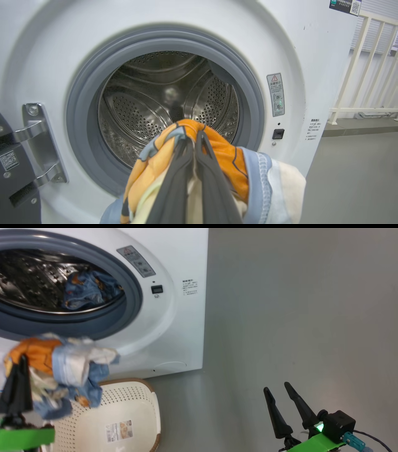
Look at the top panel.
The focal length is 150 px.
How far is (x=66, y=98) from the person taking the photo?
0.695 ft

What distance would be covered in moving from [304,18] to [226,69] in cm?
13.6

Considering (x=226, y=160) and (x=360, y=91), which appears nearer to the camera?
(x=226, y=160)

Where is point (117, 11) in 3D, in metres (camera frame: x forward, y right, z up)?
(0.187, -0.101, 0.122)

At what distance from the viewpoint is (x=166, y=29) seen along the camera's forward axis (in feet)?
0.670

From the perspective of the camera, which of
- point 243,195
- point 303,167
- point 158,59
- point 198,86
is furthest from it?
point 198,86

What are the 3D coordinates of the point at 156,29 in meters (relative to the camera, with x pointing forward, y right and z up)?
(0.203, -0.055, 0.105)

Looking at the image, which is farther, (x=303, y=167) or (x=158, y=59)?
(x=158, y=59)

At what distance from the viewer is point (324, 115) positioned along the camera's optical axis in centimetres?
29.0

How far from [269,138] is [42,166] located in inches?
15.44

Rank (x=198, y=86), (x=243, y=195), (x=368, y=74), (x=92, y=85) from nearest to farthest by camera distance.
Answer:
1. (x=243, y=195)
2. (x=92, y=85)
3. (x=198, y=86)
4. (x=368, y=74)

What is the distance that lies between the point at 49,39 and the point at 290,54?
0.339 m

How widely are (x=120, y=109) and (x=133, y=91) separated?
104mm

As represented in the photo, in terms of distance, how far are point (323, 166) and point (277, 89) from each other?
0.990m

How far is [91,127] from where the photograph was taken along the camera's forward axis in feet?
0.818

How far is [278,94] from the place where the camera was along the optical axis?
0.276 m

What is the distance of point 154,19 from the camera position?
197 millimetres

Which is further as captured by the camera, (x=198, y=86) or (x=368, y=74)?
(x=368, y=74)

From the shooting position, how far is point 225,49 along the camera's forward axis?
0.742 ft

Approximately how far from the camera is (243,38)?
227mm

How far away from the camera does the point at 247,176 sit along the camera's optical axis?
105 millimetres

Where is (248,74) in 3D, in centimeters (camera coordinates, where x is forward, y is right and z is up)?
(25.0, 8.2, 5.6)

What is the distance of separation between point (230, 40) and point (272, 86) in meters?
0.111
